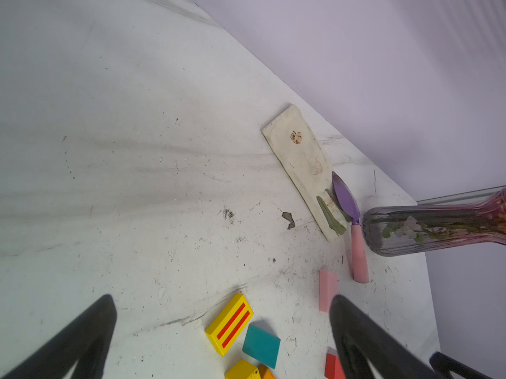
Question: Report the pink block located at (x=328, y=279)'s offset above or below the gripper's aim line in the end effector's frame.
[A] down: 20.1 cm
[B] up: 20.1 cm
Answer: A

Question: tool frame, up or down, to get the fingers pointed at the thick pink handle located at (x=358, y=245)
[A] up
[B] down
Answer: B

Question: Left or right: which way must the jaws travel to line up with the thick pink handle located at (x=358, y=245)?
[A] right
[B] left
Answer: A

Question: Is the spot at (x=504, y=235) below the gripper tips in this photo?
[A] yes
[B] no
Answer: B

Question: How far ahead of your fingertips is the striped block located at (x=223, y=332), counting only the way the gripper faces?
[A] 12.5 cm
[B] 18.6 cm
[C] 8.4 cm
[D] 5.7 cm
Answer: C

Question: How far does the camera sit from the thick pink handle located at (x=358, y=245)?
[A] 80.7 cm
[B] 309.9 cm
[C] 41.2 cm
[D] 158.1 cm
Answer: C

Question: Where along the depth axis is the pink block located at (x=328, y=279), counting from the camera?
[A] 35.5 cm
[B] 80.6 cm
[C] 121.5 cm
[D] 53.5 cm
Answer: A

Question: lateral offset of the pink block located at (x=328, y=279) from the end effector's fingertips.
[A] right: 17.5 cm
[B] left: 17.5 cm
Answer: A

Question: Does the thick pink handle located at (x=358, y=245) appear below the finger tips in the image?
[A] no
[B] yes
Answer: A

